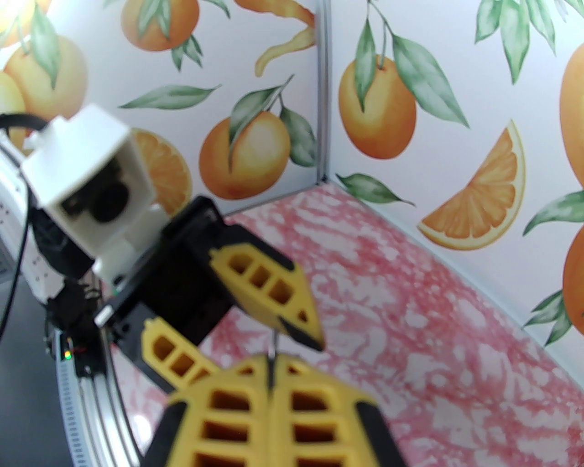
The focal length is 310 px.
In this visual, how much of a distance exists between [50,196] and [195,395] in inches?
2.92

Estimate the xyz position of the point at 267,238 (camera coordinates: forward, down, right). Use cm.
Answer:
(72.2, 4.2, -1.6)

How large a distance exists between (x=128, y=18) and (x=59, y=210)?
2.150 feet

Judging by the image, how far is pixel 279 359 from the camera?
79mm

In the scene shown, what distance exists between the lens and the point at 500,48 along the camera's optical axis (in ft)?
1.114

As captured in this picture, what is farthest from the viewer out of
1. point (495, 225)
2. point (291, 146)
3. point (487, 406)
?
point (291, 146)

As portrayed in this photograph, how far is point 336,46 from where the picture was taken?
0.727 meters

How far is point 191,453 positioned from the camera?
1.63 inches

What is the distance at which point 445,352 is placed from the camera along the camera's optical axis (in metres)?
0.430

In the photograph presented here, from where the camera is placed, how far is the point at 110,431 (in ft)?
1.098

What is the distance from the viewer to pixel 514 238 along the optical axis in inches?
17.50

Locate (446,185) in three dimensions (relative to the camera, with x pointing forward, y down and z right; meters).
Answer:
(0.581, -0.076, 0.375)

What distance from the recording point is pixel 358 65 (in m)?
0.688

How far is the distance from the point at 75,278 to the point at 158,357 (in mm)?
157

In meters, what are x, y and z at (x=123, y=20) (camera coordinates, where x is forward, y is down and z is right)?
(0.491, -0.442, -0.334)

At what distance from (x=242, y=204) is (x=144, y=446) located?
2.348ft

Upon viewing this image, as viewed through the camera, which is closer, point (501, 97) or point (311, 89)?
point (501, 97)

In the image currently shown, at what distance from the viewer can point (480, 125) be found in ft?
1.483

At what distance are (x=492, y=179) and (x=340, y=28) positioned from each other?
54.5cm

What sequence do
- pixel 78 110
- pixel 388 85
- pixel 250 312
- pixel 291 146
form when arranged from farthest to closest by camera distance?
pixel 291 146, pixel 388 85, pixel 78 110, pixel 250 312

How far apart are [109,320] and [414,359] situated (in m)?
0.477

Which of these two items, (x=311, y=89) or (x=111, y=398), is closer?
(x=111, y=398)

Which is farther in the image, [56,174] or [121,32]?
[121,32]
